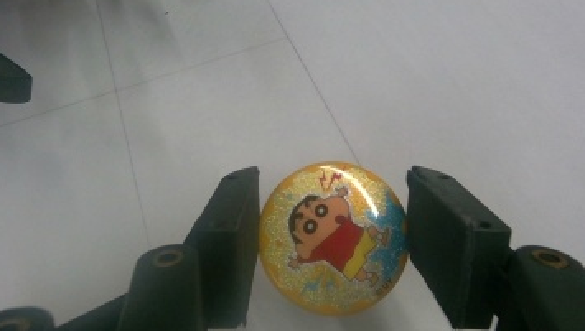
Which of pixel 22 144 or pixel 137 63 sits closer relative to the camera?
pixel 22 144

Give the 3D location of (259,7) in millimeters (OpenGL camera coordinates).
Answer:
(-19, 90, -207)

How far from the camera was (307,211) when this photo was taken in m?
0.087

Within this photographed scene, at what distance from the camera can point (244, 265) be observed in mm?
75

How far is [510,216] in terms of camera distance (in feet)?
0.459

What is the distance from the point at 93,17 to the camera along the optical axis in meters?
0.210

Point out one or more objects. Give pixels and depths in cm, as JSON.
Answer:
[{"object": "round cartoon badge", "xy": [333, 234], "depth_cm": 8.5}]

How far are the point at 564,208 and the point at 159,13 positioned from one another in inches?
8.81

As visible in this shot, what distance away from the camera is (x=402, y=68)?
0.180 m

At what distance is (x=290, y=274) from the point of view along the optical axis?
0.274 ft

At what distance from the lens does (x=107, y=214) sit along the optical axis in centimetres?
15.0

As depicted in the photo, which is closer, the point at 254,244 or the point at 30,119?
the point at 254,244

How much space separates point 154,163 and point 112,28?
9.5 centimetres

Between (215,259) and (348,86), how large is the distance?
12.9 cm

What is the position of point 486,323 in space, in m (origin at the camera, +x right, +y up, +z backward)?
(0.039, -0.032, -0.069)

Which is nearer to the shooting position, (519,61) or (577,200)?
(577,200)

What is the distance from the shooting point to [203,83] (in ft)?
0.597

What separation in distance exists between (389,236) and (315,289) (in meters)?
0.022
